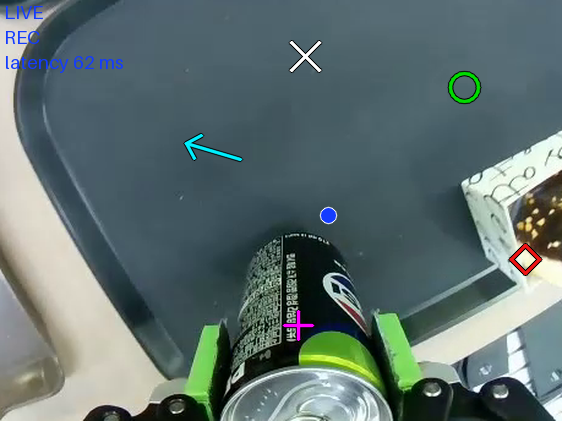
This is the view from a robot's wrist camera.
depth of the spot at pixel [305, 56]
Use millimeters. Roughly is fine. 220 millimeters
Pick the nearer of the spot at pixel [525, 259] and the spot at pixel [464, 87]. the spot at pixel [525, 259]
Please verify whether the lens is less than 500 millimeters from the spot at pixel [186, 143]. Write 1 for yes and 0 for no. 1
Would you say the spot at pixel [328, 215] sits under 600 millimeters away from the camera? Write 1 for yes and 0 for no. 1
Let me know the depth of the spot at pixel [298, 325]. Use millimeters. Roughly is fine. 138 millimeters
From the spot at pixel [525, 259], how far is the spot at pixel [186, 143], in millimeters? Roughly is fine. 183 millimeters
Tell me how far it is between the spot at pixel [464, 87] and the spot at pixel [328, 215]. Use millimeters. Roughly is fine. 104 millimeters
